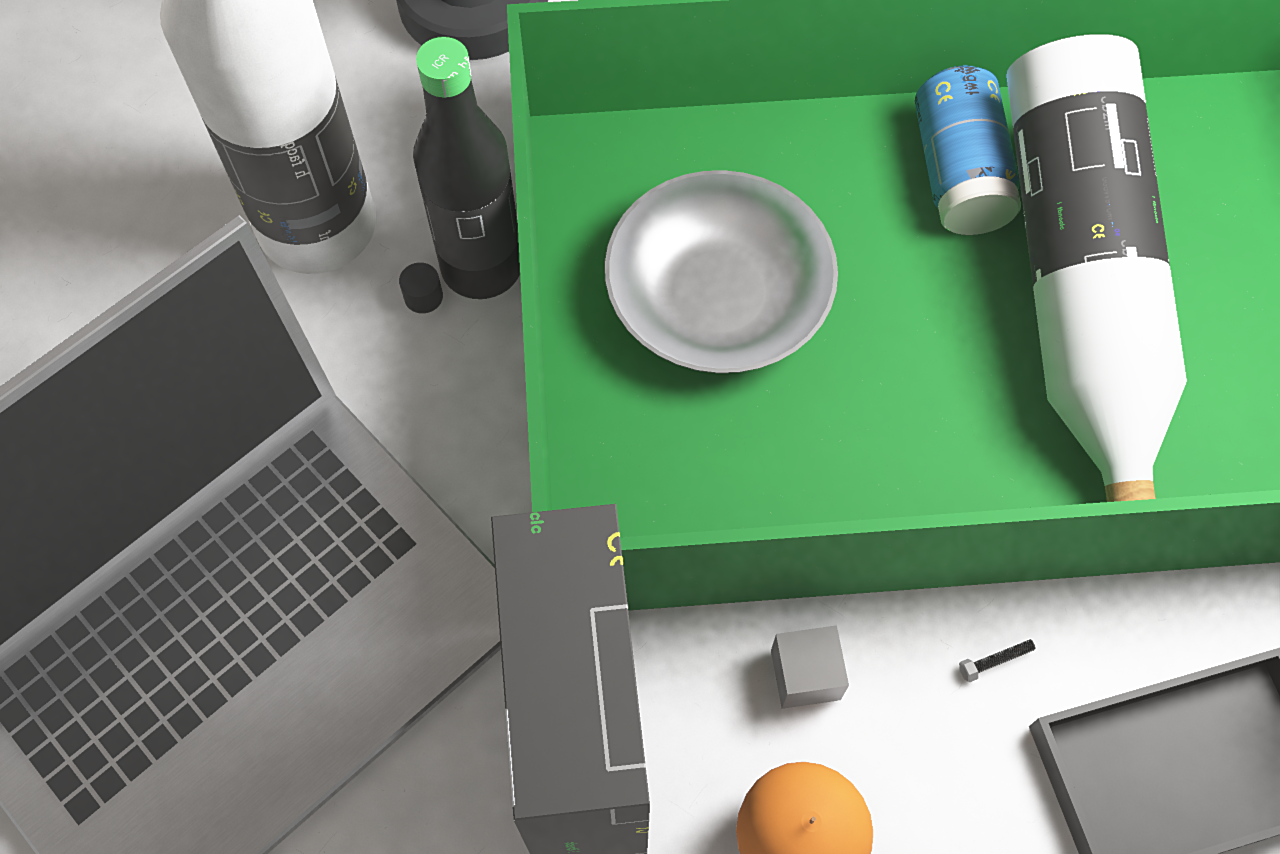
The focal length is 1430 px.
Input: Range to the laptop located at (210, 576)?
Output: 929 mm
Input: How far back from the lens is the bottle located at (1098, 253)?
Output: 924 mm
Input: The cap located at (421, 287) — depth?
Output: 1003 mm
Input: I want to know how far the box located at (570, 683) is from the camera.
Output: 691 mm
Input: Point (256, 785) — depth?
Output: 875 mm
